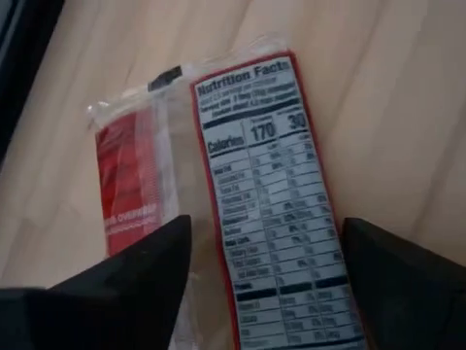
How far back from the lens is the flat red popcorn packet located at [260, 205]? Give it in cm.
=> 11.1cm.
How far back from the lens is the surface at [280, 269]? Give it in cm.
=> 10.5cm.
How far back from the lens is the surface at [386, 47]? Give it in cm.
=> 10.7cm.
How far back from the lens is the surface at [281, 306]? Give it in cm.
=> 10.3cm.
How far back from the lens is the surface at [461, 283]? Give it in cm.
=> 6.0cm.
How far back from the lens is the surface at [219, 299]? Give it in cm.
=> 12.0cm.
